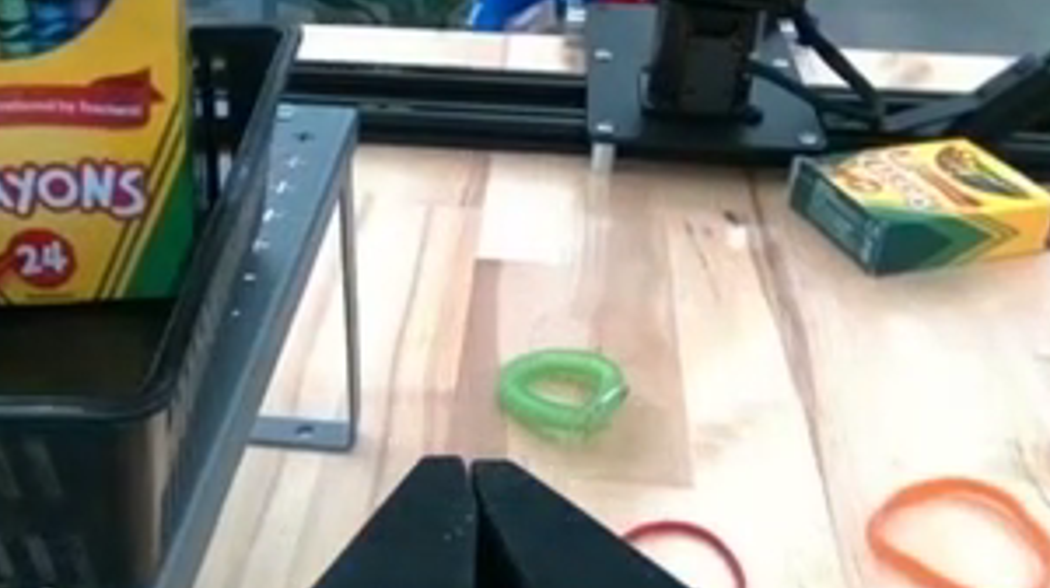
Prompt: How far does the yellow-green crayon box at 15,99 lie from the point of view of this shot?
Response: 239 mm

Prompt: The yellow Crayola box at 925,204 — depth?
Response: 531 mm

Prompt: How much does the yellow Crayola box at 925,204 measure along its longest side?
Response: 110 mm

